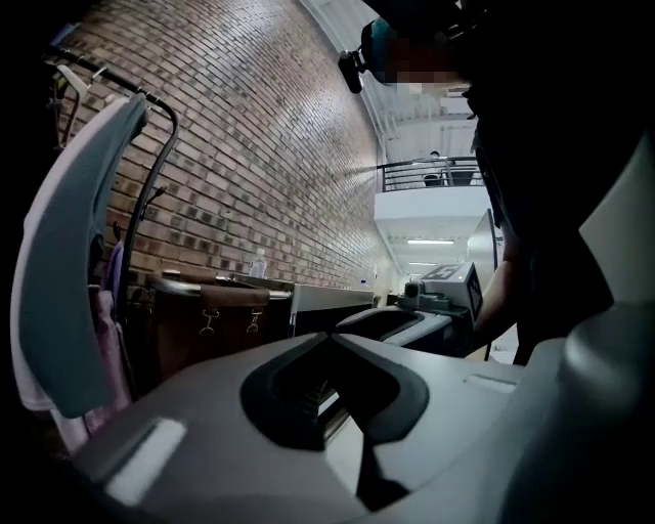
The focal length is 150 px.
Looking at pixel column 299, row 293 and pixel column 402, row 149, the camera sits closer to pixel column 299, row 293.
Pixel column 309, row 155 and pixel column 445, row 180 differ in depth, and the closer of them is pixel column 309, row 155.
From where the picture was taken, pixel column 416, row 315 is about 15.2 centimetres away.
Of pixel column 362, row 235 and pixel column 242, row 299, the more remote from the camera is pixel column 362, row 235.
